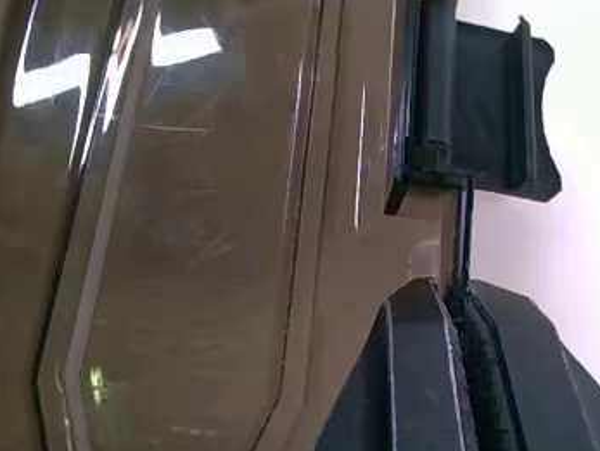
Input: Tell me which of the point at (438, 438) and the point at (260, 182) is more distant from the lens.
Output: The point at (260, 182).
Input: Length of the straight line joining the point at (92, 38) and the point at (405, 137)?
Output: Approximately 69mm.
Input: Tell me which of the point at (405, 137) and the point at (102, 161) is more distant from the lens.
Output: The point at (102, 161), by depth.
